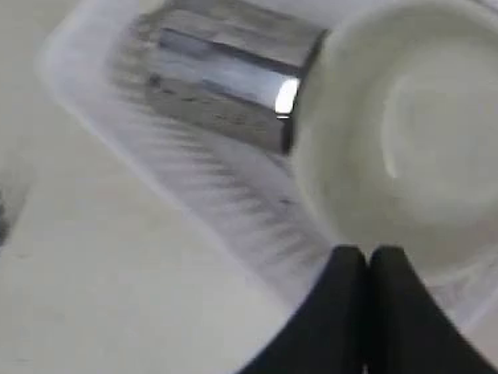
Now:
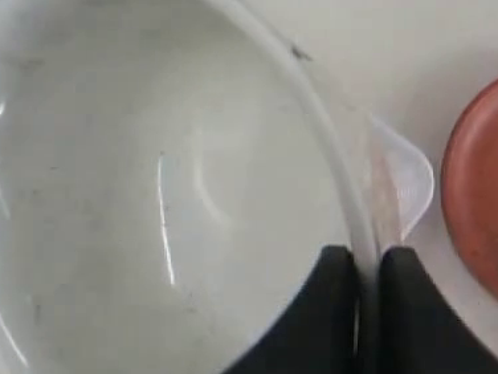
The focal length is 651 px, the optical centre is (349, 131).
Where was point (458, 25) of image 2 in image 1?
out of view
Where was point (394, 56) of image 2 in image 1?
out of view
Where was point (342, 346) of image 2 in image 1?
on the gripper
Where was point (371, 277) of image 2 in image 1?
on the gripper
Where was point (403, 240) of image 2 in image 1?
out of view
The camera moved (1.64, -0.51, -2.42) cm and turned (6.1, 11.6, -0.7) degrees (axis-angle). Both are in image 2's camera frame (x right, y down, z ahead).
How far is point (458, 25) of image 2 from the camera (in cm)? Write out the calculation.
Match in image 1: out of view, so can't triangulate
Estimated depth ≈ 38.1 cm
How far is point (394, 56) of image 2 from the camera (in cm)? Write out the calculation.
Match in image 1: out of view, so can't triangulate
Estimated depth ≈ 37.7 cm
